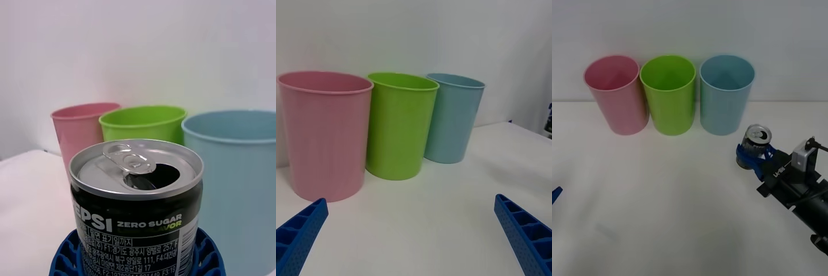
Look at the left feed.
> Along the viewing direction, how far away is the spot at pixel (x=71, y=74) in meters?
0.665
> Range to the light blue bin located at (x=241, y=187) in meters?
0.278
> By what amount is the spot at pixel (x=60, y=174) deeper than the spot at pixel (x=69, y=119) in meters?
0.288
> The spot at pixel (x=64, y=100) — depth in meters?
0.725
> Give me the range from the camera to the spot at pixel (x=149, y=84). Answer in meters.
0.513
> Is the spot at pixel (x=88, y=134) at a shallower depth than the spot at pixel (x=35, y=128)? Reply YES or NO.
YES
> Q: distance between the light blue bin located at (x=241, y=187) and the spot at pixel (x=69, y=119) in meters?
0.344
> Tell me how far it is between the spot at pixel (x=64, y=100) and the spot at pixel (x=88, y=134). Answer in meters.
0.307
